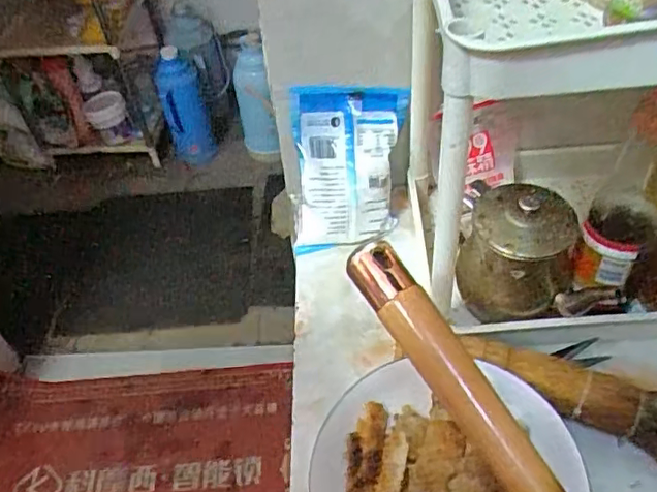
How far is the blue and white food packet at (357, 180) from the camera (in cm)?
62.2
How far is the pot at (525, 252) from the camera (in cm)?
52.7
